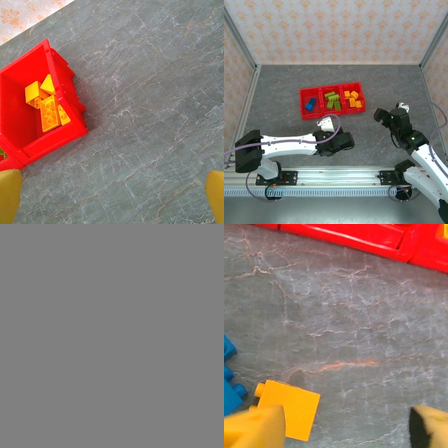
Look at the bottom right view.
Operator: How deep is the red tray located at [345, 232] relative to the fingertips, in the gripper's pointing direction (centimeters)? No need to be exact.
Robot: 15 cm.
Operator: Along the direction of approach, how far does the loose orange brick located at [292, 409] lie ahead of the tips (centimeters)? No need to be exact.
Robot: 5 cm.
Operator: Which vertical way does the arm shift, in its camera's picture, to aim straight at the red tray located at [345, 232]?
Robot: Up.
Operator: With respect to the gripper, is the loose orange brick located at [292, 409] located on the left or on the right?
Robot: Left.
